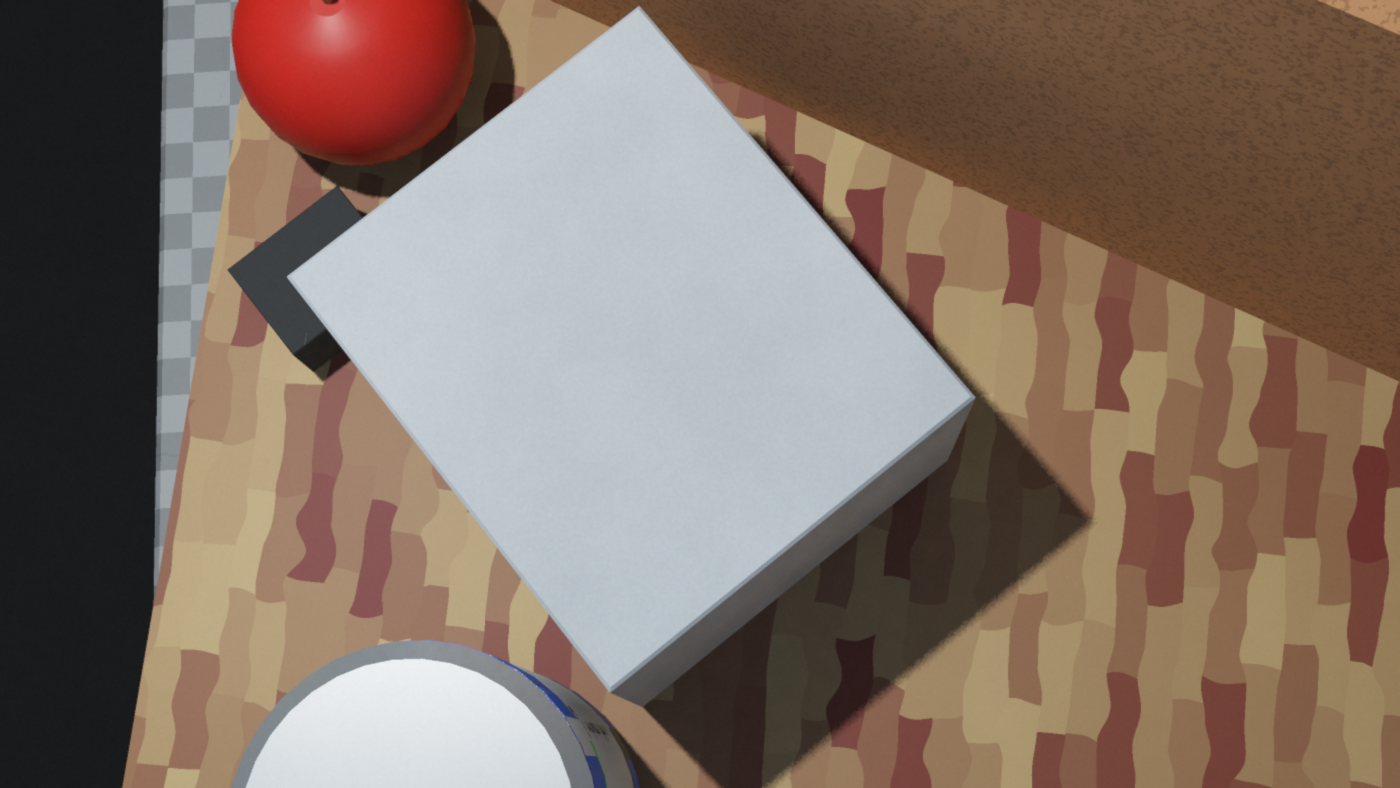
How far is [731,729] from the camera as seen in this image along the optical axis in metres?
0.47

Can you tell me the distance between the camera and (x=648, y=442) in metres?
0.40

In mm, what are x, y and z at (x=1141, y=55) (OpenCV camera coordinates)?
(89, -68, 372)

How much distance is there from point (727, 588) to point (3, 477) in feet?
3.11

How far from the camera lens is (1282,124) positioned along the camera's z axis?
14.62 inches

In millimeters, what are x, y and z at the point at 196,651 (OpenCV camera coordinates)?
(-130, 67, 480)

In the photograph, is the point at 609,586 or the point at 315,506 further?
the point at 315,506

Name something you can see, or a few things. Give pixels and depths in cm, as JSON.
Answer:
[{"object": "box", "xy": [637, 357], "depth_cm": 40.5}]

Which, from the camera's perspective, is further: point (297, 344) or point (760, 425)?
point (297, 344)

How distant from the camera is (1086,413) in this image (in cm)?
48.0

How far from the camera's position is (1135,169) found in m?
0.43

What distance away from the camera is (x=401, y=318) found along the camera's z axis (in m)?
0.41

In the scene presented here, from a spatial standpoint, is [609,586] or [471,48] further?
[471,48]

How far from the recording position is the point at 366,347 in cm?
40.9

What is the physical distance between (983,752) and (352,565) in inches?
6.63

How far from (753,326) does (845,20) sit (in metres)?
0.08

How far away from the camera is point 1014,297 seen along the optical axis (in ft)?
1.60

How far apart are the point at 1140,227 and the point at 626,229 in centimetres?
13.6
